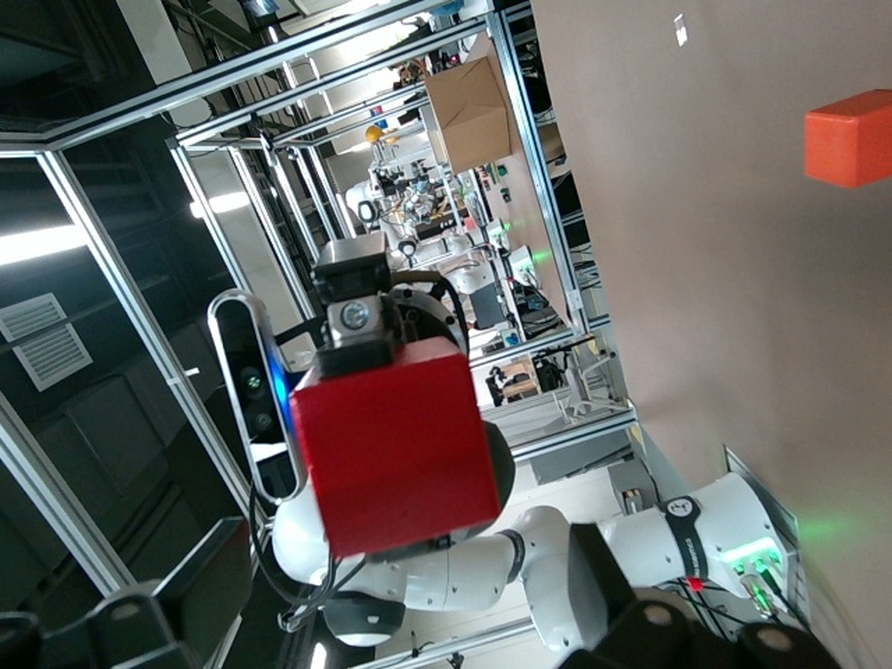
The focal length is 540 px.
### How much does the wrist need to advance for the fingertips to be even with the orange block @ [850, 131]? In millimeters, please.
217 mm

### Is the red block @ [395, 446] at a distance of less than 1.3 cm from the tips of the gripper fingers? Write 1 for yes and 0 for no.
0

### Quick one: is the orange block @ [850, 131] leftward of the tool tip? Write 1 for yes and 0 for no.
0

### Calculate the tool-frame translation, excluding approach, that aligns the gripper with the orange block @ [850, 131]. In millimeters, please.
right 285 mm, up 175 mm

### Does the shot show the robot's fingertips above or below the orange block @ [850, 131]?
below

